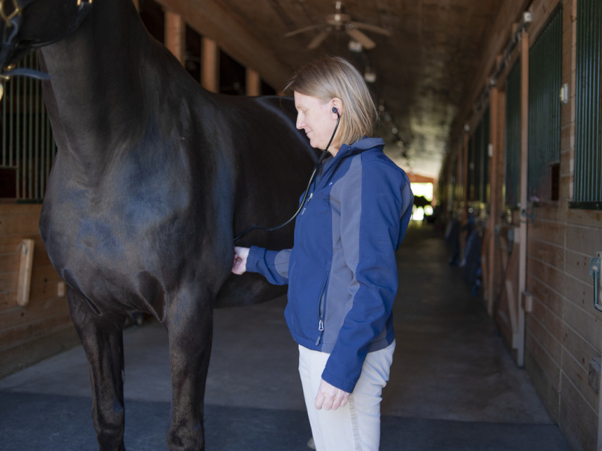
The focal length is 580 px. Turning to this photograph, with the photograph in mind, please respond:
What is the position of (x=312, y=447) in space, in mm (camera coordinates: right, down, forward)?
(47, 937, 2466)

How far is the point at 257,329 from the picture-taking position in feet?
15.3

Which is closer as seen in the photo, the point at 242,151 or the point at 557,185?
the point at 242,151

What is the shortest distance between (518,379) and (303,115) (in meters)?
2.63

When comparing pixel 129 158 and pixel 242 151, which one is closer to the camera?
pixel 129 158

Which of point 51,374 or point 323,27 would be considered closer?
point 51,374

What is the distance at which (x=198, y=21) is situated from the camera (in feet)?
18.3

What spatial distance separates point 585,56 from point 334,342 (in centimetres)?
174

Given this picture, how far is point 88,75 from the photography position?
1.44m

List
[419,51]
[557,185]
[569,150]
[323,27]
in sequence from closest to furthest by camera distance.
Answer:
[569,150], [557,185], [323,27], [419,51]

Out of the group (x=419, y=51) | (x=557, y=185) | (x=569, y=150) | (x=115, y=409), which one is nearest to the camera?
(x=115, y=409)

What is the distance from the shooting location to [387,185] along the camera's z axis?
1.28 meters

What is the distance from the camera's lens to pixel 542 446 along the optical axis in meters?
2.48

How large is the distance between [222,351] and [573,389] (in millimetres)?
2295

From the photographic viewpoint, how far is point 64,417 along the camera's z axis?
2725mm

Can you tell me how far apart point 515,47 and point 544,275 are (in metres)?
1.97

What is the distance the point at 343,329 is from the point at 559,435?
6.11 feet

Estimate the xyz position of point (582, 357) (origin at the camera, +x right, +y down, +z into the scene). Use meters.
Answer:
(1.10, 0.51, 2.29)

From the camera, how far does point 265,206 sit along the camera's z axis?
2176 millimetres

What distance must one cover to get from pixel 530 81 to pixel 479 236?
120 inches

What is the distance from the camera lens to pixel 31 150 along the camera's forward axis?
366 centimetres

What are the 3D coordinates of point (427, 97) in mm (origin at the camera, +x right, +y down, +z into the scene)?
(2445, -2475, 11304)

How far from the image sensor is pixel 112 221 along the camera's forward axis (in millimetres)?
1590
